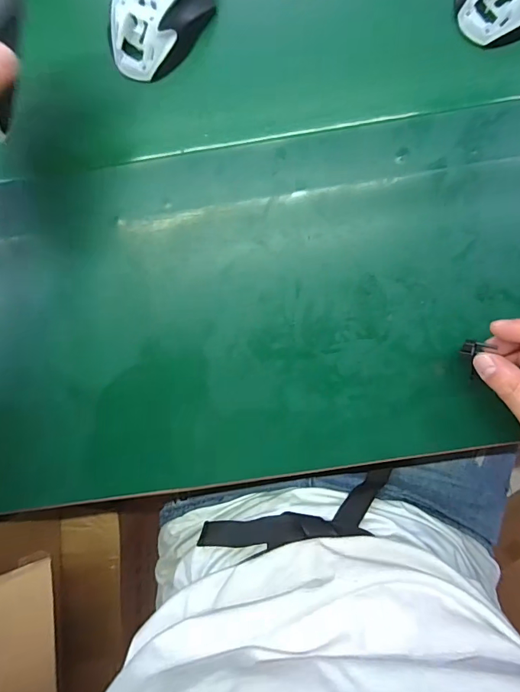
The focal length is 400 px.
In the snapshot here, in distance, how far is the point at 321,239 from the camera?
1.145 ft

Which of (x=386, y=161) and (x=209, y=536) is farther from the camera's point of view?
(x=209, y=536)

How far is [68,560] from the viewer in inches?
24.27

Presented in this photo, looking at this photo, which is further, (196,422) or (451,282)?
(196,422)

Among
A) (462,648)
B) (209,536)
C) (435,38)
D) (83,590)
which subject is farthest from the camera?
(83,590)

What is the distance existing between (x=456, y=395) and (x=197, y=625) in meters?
0.274

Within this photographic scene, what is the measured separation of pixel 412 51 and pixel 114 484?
47.8 cm

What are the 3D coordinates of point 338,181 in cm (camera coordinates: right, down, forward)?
(7.1, -14.8, 34.3)

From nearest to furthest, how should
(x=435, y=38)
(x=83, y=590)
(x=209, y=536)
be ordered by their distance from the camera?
(x=435, y=38)
(x=209, y=536)
(x=83, y=590)

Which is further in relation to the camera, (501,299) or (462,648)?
(501,299)

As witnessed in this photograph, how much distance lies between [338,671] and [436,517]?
20.5 cm

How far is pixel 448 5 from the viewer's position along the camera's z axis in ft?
1.053

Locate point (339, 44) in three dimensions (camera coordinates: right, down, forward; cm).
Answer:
(7.4, -27.9, 34.5)

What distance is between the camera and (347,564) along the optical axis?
0.324 metres

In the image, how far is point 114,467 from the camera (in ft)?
1.269

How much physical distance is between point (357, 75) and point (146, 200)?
22.6 centimetres

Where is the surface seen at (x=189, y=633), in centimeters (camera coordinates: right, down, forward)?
(-5.0, 20.6, 30.8)

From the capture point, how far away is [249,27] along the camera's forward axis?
350mm

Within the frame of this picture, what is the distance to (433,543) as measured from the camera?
0.392 metres

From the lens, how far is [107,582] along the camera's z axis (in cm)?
62.1

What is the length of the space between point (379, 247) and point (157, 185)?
0.686 feet

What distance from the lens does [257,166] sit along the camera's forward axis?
1.146 ft

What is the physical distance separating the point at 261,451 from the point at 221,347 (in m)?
0.102
